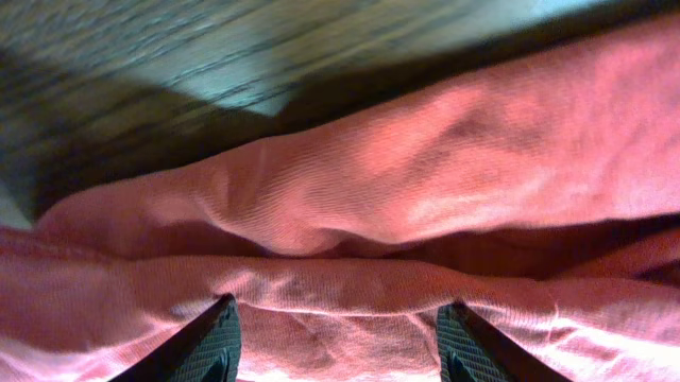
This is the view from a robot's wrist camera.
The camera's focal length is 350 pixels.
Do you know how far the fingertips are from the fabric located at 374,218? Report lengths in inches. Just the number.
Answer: 1.3
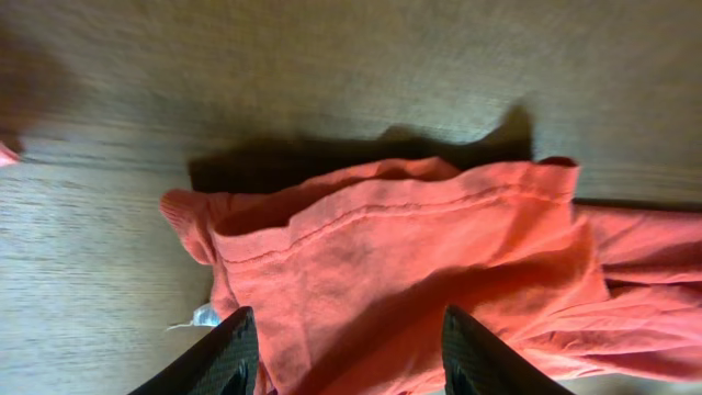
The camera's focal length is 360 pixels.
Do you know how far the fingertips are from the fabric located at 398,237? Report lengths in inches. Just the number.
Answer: 3.3
